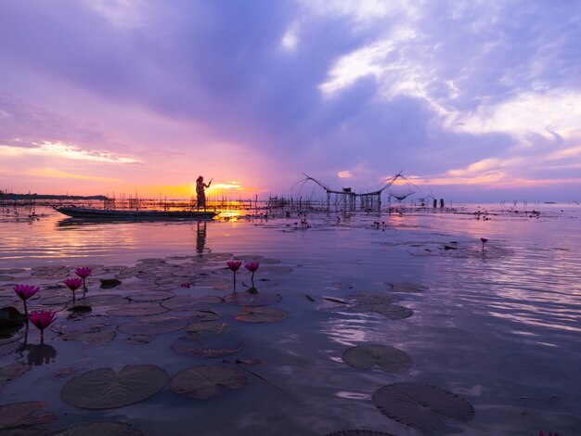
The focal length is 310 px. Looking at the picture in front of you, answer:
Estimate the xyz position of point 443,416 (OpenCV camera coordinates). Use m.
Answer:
(1.24, 1.61, 2.52)

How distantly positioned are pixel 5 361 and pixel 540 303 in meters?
7.80

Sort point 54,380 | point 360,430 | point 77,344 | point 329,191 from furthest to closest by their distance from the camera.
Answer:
point 329,191 → point 77,344 → point 54,380 → point 360,430

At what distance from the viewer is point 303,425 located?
2.45 m

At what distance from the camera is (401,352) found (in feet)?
11.6

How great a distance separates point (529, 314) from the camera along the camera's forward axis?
4980 millimetres

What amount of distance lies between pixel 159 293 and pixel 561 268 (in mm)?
10380

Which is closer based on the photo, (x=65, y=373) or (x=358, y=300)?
(x=65, y=373)

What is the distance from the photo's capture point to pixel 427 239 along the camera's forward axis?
619 inches

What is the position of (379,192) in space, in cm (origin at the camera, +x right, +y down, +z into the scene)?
(1576, -454, 5519)

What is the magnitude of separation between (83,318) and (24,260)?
6.91 meters

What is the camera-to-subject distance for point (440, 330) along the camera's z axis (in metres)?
4.30

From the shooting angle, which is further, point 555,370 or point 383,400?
point 555,370

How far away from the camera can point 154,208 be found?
6356cm

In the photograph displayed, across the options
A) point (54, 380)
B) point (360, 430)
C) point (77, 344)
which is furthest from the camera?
point (77, 344)

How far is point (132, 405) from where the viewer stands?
8.59 feet

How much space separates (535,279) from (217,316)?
7.34 meters

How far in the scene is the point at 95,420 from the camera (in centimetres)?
240

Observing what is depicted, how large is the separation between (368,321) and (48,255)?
10.7 m

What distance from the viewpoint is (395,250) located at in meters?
12.2

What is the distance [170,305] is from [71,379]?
219cm

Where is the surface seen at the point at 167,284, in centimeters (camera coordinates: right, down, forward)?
(-258, 139, 651)

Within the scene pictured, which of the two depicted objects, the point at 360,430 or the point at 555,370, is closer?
the point at 360,430
